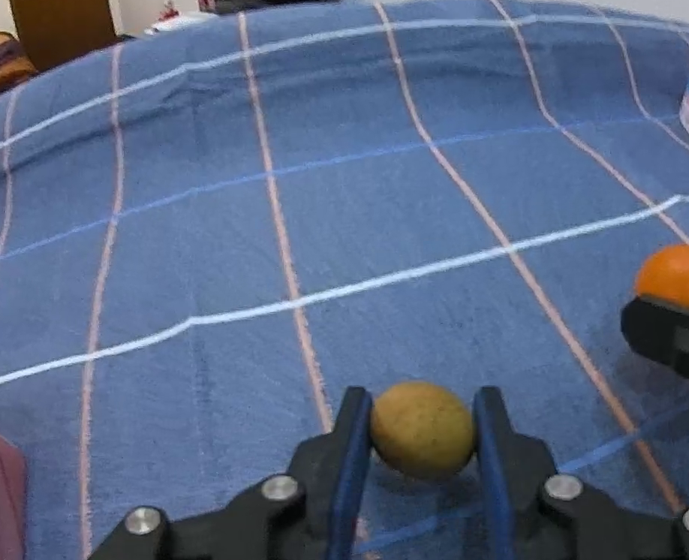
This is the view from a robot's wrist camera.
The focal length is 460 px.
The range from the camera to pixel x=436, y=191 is 0.215 m.
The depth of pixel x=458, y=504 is 0.116 m.
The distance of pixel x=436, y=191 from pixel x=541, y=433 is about 0.128 m.
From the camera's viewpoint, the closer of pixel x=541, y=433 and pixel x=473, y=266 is pixel x=541, y=433.
